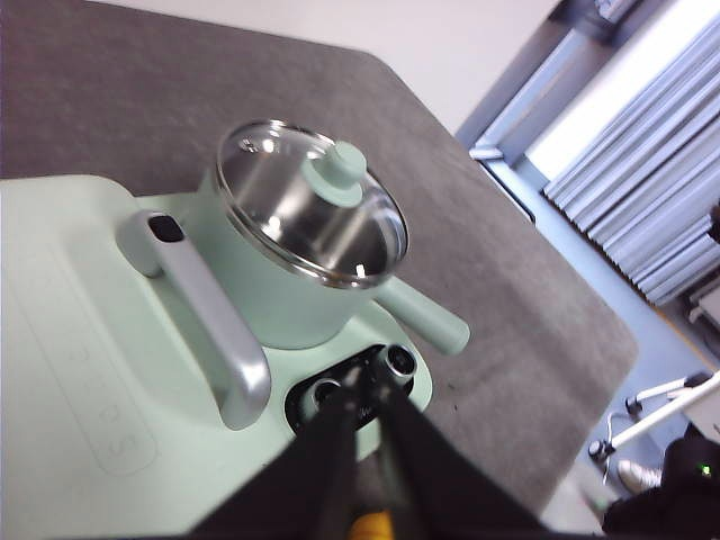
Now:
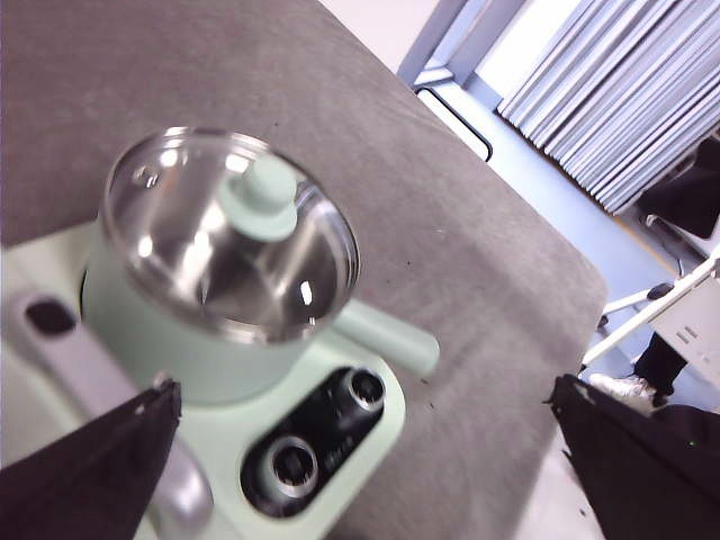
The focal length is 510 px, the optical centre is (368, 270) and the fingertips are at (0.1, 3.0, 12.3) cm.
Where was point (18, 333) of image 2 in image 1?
[140, 238]
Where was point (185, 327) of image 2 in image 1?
[267, 259]
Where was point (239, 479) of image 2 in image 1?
[283, 404]
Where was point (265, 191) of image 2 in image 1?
[343, 163]
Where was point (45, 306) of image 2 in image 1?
[163, 218]
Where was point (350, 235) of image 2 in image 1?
[402, 223]
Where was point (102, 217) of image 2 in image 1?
[214, 170]
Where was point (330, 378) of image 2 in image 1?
[368, 350]
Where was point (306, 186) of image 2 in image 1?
[371, 180]
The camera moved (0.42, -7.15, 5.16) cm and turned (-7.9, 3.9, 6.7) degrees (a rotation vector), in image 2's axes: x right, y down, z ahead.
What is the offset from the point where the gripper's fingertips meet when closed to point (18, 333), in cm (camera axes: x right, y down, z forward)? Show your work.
Same point in image 1: (140, 238)
Lens distortion: small
With the camera's turn undone = (140, 238) rotated by (7.9, -3.9, -6.7) degrees = (87, 195)
Parallax in y = 195 - 333 = -138 px
Pixels from centre = 195 - 270 = -75 px
Depth = (focal length * move down - pixels from centre * move ahead) / parallax = (510 * (-7.15) - (-75) * 5.16) / (-138) = (-3646.5 - (-387)) / (-138) = -3259.5 / (-138) = 23.6 cm
Right of the camera = (x - centre x) * depth / focal length = (18 - 368) * 23.6 / 510 = -16.2 cm
Down from the camera = (y - centre y) * depth / focal length = (333 - 270) * 23.6 / 510 = 2.9 cm
From the fingertips = (right, down, depth) - fingertips = (-16.2, 2.9, 23.6) - (0.1, 3.0, 12.3) = (-16.3, -0.1, 11.3) cm
Is that point where the fingertips would close? no
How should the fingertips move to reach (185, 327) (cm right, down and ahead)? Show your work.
Same point in image 1: (267, 259)
Lens distortion: small
With the camera's turn undone = (267, 259) rotated by (7.9, -3.9, -6.7) degrees = (224, 202)
Parallax in y = 202 - 327 = -125 px
Pixels from centre = 202 - 270 = -68 px
Depth = (focal length * move down - pixels from centre * move ahead) / parallax = (510 * (-7.15) - (-68) * 5.16) / (-125) = (-3646.5 - (-350.88)) / (-125) = -3295.62 / (-125) = 26.4 cm
Right of the camera = (x - centre x) * depth / focal length = (185 - 368) * 26.4 / 510 = -9.5 cm
Down from the camera = (y - centre y) * depth / focal length = (327 - 270) * 26.4 / 510 = 3.0 cm
From the fingertips = (right, down, depth) - fingertips = (-9.5, 3.0, 26.4) - (0.1, 3.0, 12.3) = (-9.6, 0.0, 14.1) cm
Is that point where the fingertips would close? no
